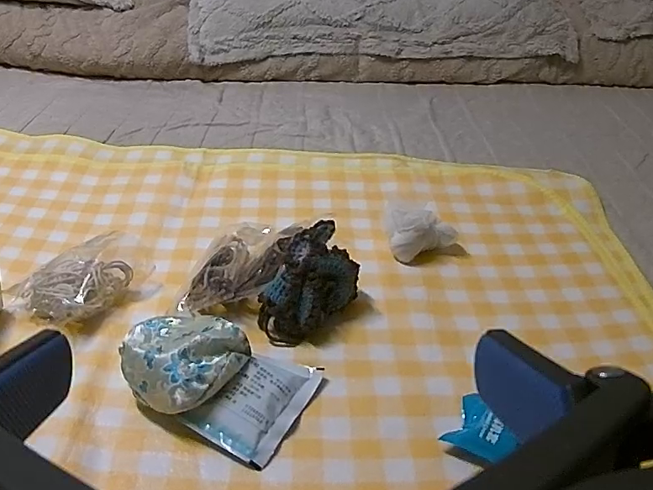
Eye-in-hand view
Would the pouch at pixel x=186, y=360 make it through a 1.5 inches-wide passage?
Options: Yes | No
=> No
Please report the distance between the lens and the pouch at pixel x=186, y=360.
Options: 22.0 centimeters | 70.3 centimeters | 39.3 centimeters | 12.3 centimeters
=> 39.3 centimeters
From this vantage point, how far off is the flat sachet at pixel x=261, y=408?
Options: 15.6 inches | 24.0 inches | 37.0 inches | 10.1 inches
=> 15.6 inches
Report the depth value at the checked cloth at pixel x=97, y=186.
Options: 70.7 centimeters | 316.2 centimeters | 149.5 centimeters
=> 70.7 centimeters
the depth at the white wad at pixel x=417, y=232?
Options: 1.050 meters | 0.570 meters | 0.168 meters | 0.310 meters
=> 0.570 meters
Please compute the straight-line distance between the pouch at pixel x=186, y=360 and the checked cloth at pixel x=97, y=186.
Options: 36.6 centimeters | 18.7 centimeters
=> 36.6 centimeters
